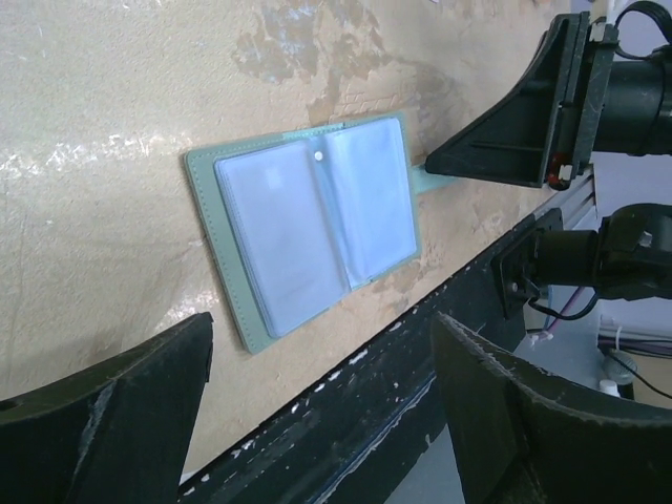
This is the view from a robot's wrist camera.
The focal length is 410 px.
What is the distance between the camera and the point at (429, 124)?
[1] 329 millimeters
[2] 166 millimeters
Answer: 1
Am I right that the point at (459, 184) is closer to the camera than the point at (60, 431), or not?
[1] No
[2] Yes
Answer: 1
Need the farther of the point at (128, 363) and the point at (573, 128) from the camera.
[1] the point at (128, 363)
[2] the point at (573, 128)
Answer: 2
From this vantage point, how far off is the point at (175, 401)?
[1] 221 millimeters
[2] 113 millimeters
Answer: 2
